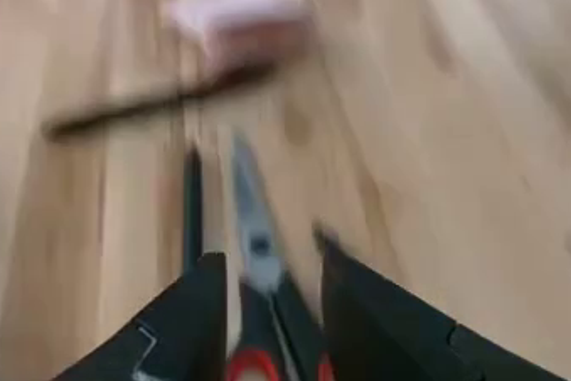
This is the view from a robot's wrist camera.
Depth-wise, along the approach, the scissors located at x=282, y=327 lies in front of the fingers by 105 millimeters.
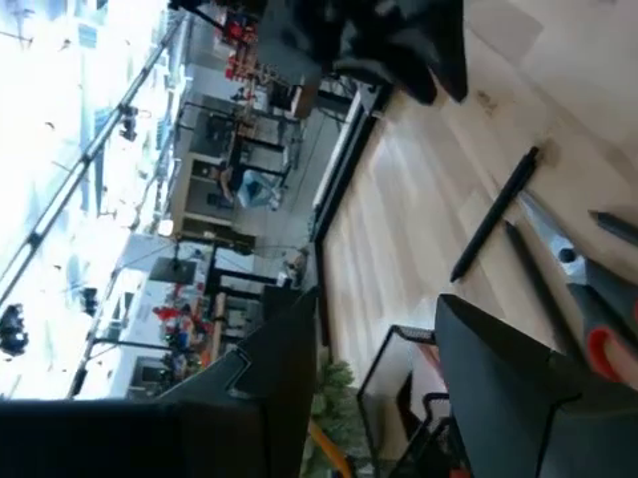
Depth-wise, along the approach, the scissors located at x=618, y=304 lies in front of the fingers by 124 millimeters.
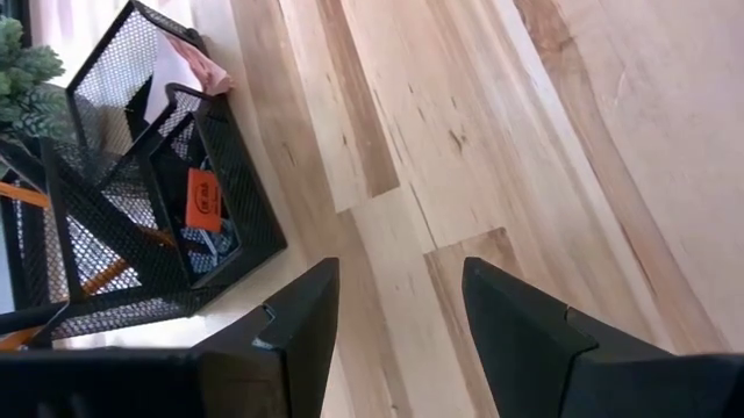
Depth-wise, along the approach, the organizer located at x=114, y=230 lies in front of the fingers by 102 millimeters.
